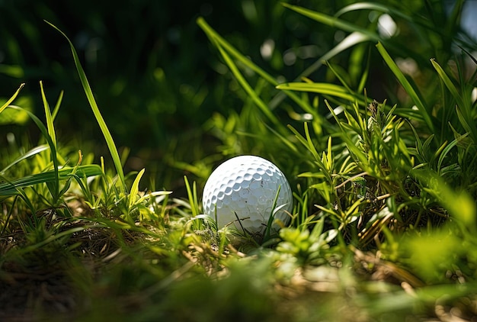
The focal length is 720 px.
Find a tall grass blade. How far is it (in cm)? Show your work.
Location: (97, 112)
Opposite edges: (49, 22), (126, 191)
Span in the image = sqrt((126 - 49)**2 + (191 - 22)**2) = 186 px
Actual span ~ 8.7 cm
Depth = focal length * actual span / span in the image = 720 * 8.7 / 186 = 33.7 cm
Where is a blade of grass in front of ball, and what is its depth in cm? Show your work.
Location: (271, 217)
Opposite edges: (264, 241), (280, 185)
Span in the image = sqrt((280 - 264)**2 + (241 - 185)**2) = 58 px
Actual span ~ 2.8 cm
Depth = focal length * actual span / span in the image = 720 * 2.8 / 58 = 34.8 cm
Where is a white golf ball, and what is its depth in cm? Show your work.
Location: (247, 194)
Opposite edges: (203, 191), (292, 198)
Span in the image = sqrt((292 - 203)**2 + (198 - 191)**2) = 89 px
Actual span ~ 4.3 cm
Depth = focal length * actual span / span in the image = 720 * 4.3 / 89 = 34.8 cm
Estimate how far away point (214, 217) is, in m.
0.352
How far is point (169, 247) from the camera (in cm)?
31.9
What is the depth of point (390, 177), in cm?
32.3
